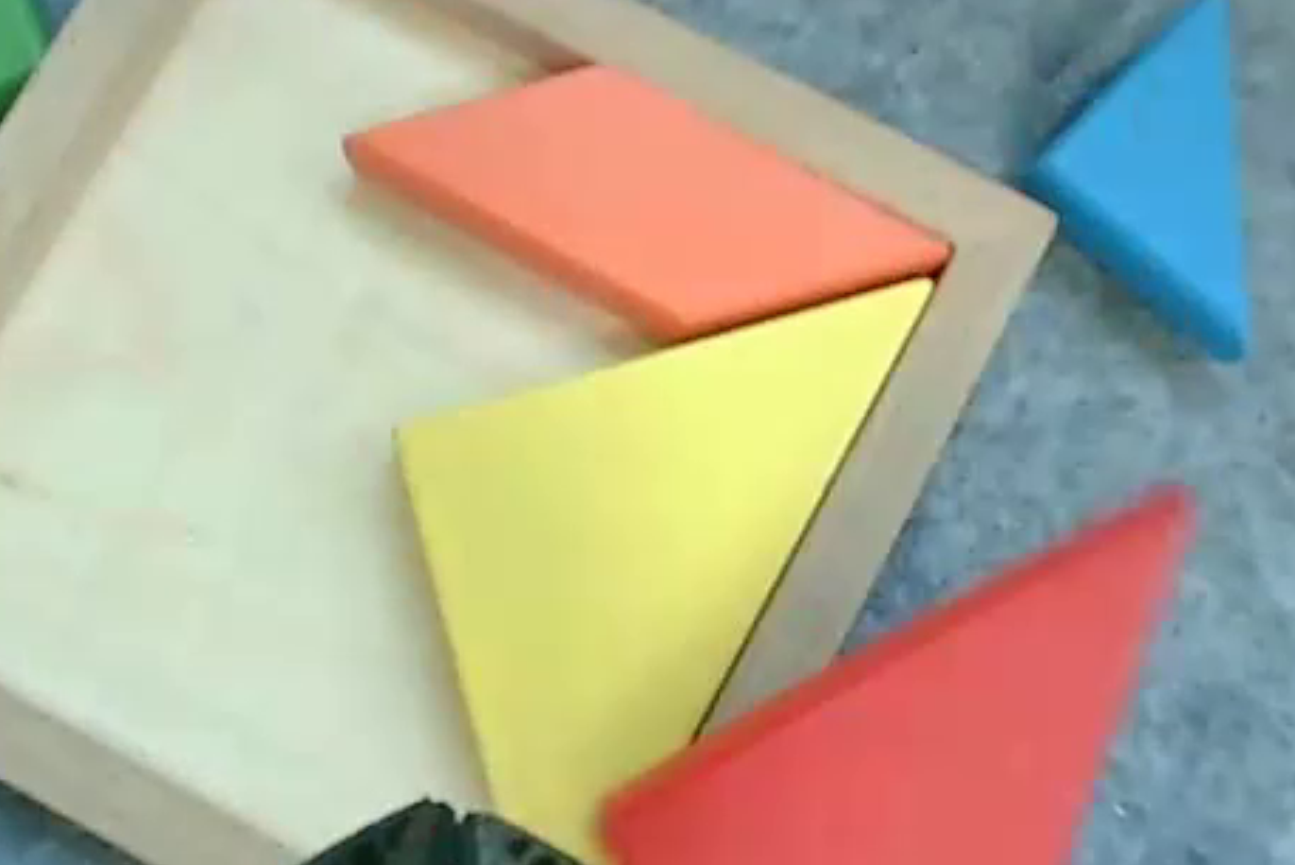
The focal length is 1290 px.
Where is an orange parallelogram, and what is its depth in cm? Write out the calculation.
Location: (633, 188)
Endpoints: (592, 304), (696, 108)
Size in the image = sqrt((696 - 592)^2 + (304 - 108)^2) = 222 px
Real size ≈ 3.2 cm
Distance = focal length * real size / size in the image = 1290 * 3.2 / 222 = 18.6 cm
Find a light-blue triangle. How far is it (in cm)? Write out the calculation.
Location: (1157, 157)
Endpoints: (1027, 187), (1236, 172)
Size in the image = sqrt((1236 - 1027)^2 + (187 - 172)^2) = 210 px
Real size ≈ 2.9 cm
Distance = focal length * real size / size in the image = 1290 * 2.9 / 210 = 17.8 cm
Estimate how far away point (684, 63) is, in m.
0.19
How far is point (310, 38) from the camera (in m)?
0.19
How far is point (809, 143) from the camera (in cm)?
18.3
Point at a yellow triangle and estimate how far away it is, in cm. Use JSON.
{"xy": [633, 526], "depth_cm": 17.5}
